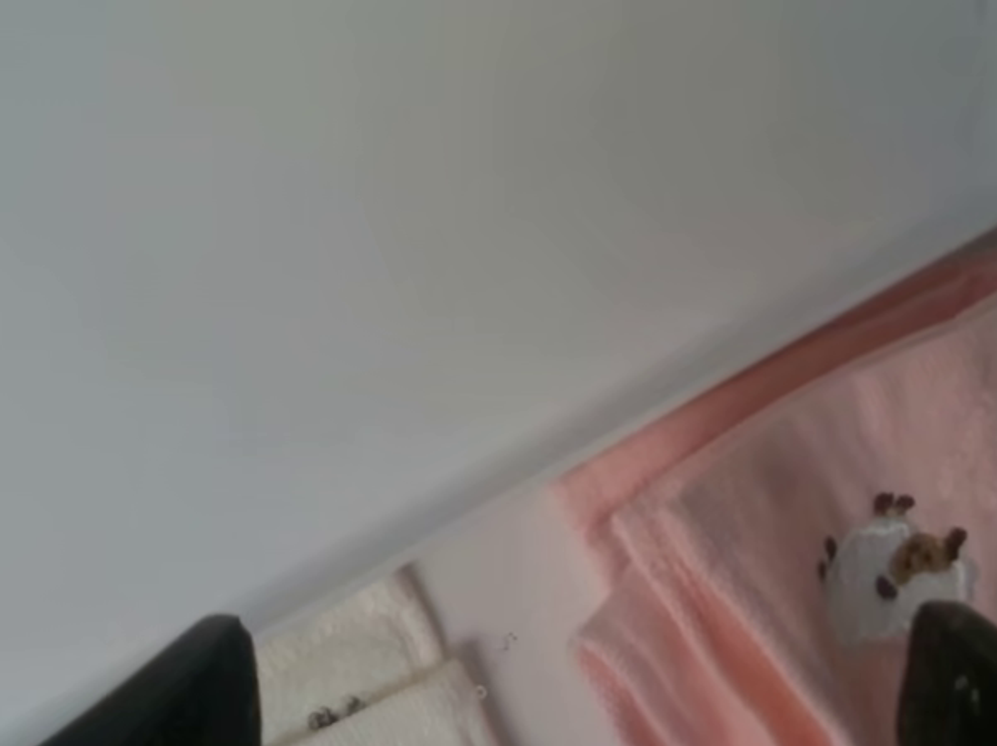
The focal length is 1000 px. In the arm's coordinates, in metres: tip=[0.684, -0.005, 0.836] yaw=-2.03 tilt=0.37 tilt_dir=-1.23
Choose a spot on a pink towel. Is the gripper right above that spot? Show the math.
Pink towel: pixel (714, 662)
Spot straight below the gripper: (439, 487)
Gap right in the image ~ 0.060 m
Gap up in the image ~ -0.043 m
Image right, in the arm's axes = (cos(yaw), sin(yaw)) = (cos(-2.03), sin(-2.03)) = (-0.443, -0.896)
Image up, in the arm's axes = (-sin(yaw), cos(yaw)) = (0.896, -0.443)
Move = gap right * image right + gap up * image up = 0.060 * (-0.443, -0.896) + (-0.043) * (0.896, -0.443) = (-0.065, -0.035) m
Goal = tip + move = (0.684, -0.005) + (-0.065, -0.035) = (0.619, -0.040) m
Length of the move = sqrt((-0.065)**2 + (-0.035)**2) = 0.074 m
Lined up (within 0.02 m)? 0.074 >= 0.02, so no
